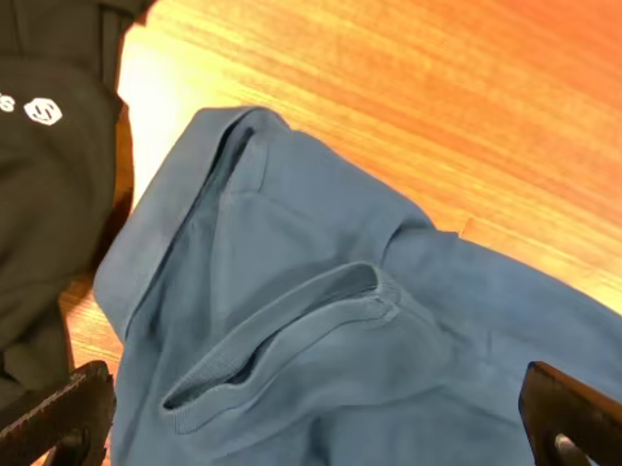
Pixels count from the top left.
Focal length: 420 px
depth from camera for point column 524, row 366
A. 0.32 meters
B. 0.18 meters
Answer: A
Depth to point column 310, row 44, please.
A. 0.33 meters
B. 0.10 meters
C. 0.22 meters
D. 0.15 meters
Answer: A
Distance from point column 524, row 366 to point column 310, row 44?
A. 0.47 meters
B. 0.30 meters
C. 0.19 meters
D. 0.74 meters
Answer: B
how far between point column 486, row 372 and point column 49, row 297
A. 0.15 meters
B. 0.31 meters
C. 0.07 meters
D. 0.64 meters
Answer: B
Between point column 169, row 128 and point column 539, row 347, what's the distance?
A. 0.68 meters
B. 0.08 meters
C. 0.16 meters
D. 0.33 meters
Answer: D
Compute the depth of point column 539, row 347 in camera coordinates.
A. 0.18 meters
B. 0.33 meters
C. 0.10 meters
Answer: B
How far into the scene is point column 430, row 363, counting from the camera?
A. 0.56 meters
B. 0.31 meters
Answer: B
